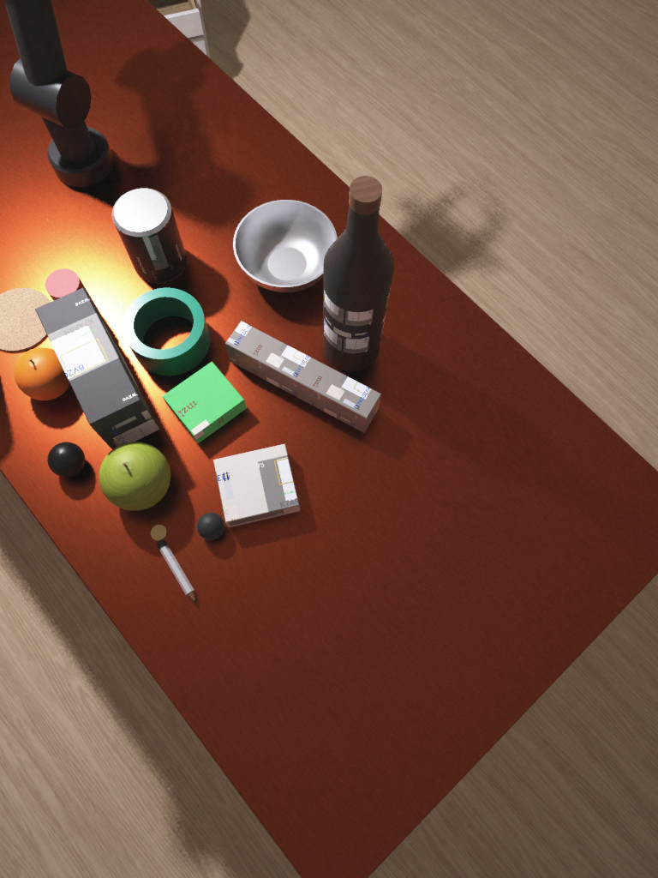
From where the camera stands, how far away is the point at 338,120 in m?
2.021

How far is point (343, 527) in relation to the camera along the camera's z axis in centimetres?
79.4

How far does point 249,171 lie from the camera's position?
97.5 cm

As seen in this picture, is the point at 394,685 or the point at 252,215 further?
the point at 252,215

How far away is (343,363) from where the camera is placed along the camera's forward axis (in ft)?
2.782

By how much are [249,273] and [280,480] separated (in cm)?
29.7

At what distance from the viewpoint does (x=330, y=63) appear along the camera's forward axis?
6.892 feet

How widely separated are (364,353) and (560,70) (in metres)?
1.813

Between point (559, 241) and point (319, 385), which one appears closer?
point (319, 385)

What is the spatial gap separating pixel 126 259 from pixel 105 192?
123 millimetres

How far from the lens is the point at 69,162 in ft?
3.061

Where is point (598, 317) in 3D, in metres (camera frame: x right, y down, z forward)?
(0.740, -0.333, 1.796)

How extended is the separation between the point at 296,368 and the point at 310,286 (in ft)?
0.524

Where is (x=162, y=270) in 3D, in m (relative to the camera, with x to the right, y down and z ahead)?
(-0.224, -0.226, 0.878)

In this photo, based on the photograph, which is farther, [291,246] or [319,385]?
[291,246]

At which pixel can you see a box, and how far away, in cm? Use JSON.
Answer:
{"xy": [96, 369], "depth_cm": 75.7}

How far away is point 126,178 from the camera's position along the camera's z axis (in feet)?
3.175

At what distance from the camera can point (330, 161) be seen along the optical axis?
196.7 centimetres
